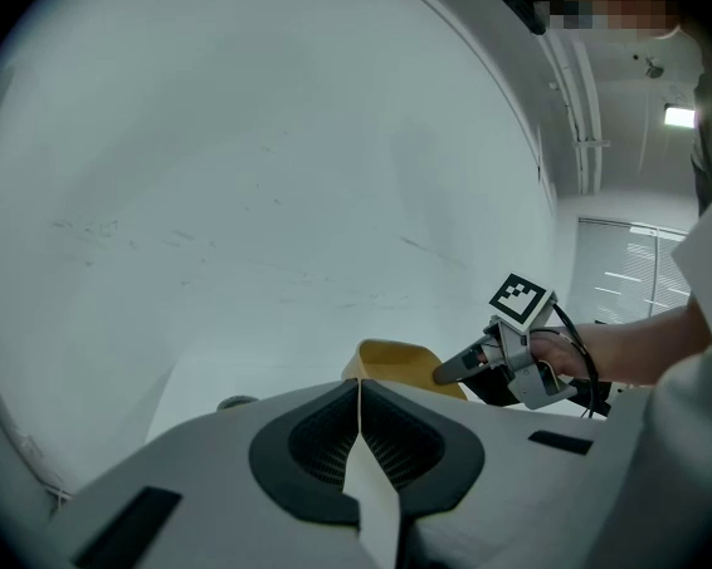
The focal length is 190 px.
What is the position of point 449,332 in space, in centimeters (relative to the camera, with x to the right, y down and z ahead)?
(33.2, 16.8, 61.9)

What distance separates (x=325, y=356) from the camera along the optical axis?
374 millimetres

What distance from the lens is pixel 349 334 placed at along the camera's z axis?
39.7cm

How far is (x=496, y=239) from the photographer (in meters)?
0.731

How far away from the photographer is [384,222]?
0.398 m

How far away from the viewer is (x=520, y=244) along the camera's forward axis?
96.6 cm

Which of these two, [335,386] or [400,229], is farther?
[400,229]

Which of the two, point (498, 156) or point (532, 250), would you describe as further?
point (532, 250)

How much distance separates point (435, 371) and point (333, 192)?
0.344 m

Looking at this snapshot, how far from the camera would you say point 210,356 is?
26.0 centimetres

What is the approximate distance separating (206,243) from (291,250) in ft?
0.437

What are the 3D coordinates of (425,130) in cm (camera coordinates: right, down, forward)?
(18.6, -42.1, 41.7)

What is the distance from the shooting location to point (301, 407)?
0.238 ft

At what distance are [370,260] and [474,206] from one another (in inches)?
19.45

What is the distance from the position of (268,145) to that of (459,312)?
2.368ft

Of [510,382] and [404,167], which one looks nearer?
[510,382]

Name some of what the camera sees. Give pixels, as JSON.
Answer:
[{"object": "container", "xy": [400, 366]}]

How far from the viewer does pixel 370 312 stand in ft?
1.370
